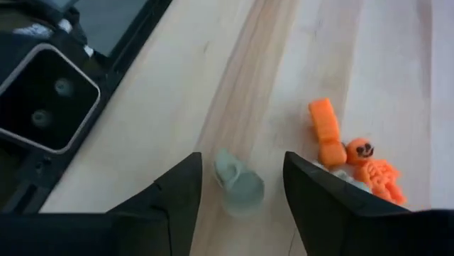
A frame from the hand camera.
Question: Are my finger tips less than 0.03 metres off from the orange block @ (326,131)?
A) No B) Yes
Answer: A) No

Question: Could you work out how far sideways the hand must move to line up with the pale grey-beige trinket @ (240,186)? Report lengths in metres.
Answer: Left: 0.003 metres.

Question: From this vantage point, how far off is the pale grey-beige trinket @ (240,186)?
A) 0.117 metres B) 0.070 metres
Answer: A) 0.117 metres

